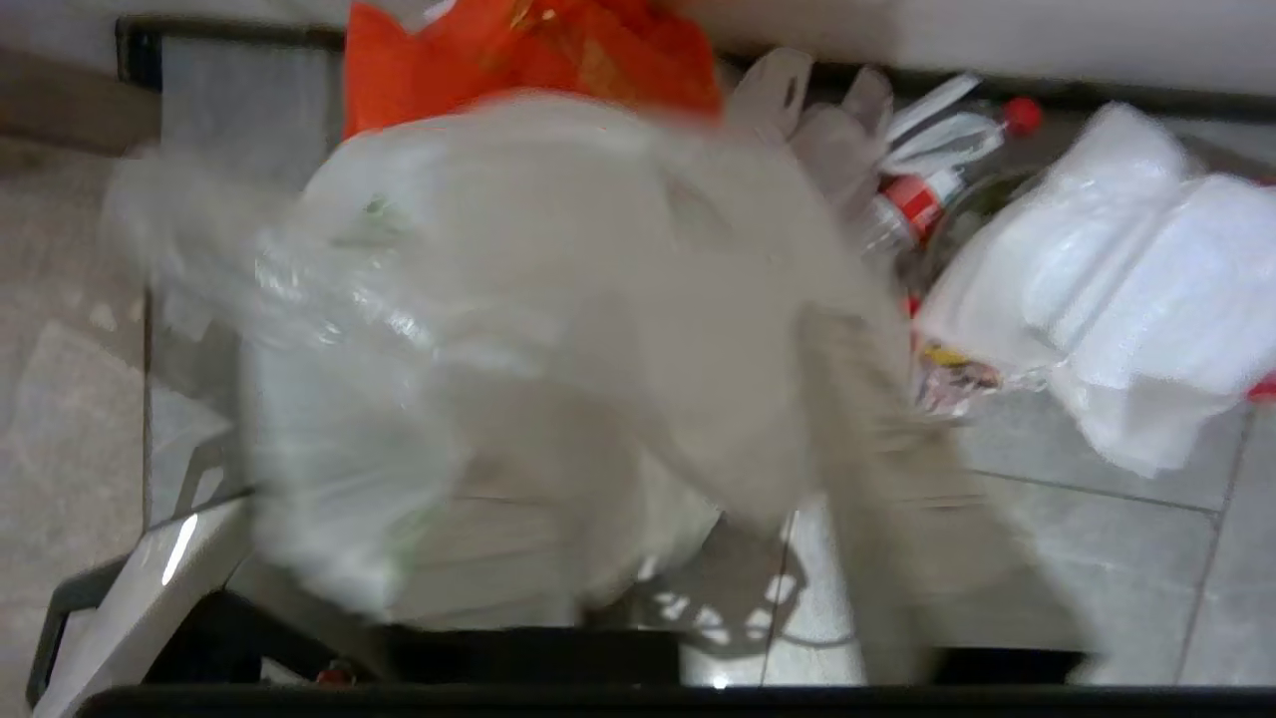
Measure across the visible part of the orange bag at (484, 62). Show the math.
Real size ≈ 23.8 cm
Opposite edges: (345, 69), (711, 51)
Size in pixels = √((711 − 345)² + (69 − 51)²) = 366 px
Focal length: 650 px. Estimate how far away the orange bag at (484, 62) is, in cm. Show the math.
Depth = focal length × real size / size in pixels = 650 × 23.8 / 366 = 42.3 cm
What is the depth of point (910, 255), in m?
0.599
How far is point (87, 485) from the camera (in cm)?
85.9
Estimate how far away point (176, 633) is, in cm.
55.1
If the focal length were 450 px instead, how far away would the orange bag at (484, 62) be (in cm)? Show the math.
Depth = focal length × real size / size in pixels = 450 × 23.8 / 366 = 29.3 cm
